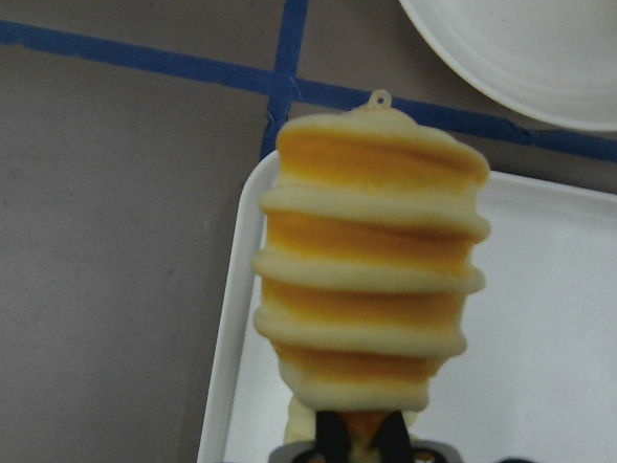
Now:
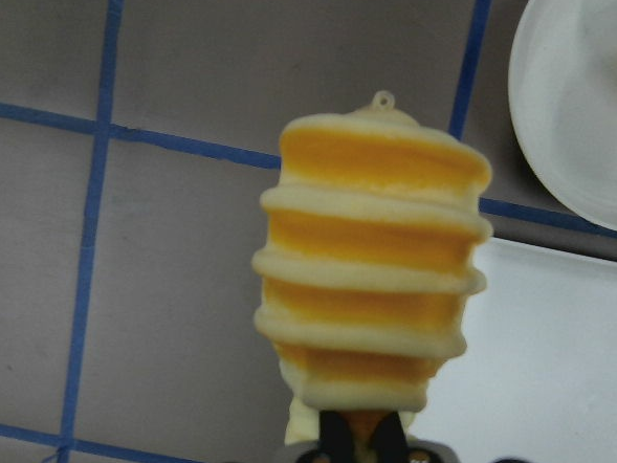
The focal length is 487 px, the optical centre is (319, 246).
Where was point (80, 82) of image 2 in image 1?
out of view
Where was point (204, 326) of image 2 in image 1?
out of view
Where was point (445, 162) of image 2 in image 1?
moved
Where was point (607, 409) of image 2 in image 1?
[558, 417]
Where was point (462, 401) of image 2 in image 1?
hidden
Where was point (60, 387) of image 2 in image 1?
out of view
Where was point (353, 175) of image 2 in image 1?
moved
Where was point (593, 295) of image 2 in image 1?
[529, 241]
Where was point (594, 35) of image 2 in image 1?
out of view
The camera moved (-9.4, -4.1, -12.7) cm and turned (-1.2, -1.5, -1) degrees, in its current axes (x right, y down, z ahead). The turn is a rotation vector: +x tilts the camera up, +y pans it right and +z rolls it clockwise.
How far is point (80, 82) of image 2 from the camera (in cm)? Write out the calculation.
In image 1: out of view, so can't triangulate
Estimated depth ≈ 32.9 cm
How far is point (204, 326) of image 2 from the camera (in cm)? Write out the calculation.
In image 1: out of view, so can't triangulate
Estimated depth ≈ 35.8 cm
